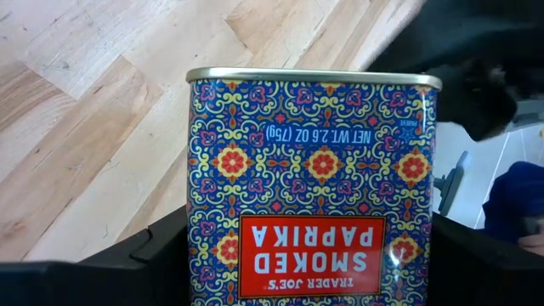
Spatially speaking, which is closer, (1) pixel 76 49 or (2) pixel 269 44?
(1) pixel 76 49

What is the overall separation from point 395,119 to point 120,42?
0.23 m

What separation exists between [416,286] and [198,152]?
0.06m

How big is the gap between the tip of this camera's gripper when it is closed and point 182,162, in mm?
176

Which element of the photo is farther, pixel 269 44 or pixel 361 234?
pixel 269 44

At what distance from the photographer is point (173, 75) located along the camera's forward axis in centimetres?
24.4

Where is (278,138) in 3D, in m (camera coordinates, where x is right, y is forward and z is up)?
(0.001, 0.065, 0.004)

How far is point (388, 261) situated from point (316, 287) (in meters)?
0.02

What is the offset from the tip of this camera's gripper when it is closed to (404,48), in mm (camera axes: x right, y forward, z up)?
(57, 33, 75)

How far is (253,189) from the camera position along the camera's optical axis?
6.6 cm

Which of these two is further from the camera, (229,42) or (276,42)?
(276,42)

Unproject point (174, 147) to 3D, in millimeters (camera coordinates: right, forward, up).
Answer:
(-91, 252, 8)

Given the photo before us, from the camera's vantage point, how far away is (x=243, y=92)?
63 millimetres

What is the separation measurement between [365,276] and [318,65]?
31.4cm

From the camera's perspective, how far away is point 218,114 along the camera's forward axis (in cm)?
6.4

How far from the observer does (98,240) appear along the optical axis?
0.732 ft

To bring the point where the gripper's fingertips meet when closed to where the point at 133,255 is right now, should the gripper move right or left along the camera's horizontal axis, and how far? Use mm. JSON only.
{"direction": "left", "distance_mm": 41}

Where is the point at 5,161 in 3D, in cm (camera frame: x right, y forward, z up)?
(-18.2, 18.5, -0.4)

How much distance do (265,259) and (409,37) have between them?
13.4cm

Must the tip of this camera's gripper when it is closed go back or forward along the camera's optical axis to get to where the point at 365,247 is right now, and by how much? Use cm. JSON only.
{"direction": "back", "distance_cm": 4.0}

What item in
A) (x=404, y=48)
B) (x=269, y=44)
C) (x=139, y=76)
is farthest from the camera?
(x=269, y=44)

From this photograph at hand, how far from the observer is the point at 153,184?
0.24 meters

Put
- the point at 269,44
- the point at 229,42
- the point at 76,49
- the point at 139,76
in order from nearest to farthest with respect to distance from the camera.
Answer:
the point at 76,49 < the point at 139,76 < the point at 229,42 < the point at 269,44

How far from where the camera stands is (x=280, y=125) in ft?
0.21

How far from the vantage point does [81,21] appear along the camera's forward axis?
7.91 inches

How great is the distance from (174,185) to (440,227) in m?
0.23

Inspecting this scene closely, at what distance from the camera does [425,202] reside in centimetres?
6.9
